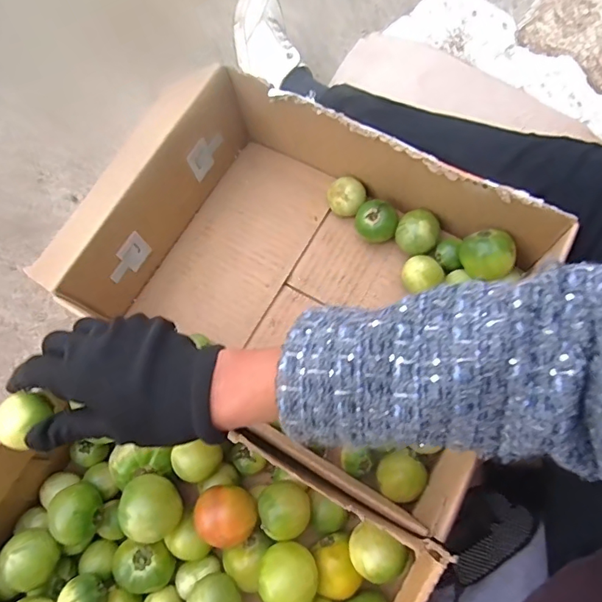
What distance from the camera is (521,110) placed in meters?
0.560

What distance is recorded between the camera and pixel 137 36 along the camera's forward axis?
0.733 meters

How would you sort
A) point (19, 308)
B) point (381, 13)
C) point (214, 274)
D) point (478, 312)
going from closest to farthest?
point (478, 312), point (214, 274), point (19, 308), point (381, 13)

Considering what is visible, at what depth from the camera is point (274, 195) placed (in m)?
0.532

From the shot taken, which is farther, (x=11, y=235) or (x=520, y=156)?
(x=11, y=235)

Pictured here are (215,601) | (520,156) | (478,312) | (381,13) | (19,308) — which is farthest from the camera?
(381,13)

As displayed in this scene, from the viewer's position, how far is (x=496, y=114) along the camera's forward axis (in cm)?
56.4

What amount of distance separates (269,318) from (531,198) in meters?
0.264

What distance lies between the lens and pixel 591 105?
563mm

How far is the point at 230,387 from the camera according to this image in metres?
0.283

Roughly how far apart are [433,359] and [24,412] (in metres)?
0.256

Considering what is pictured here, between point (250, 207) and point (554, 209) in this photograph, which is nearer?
point (554, 209)

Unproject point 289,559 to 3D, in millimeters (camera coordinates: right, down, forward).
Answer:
(-9, 195, 367)

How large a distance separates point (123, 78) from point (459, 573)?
0.748 m

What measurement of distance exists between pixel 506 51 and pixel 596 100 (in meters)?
0.122

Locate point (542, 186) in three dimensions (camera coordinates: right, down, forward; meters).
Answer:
(0.199, -0.095, 0.401)

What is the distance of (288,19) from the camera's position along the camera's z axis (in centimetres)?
72.5

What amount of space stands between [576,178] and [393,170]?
0.153 meters

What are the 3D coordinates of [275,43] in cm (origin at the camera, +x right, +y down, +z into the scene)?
(-3.1, -31.1, 58.8)

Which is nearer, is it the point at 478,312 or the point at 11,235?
the point at 478,312

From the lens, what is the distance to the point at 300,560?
14.50 inches

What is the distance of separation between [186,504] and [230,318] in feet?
0.581

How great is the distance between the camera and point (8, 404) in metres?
0.314
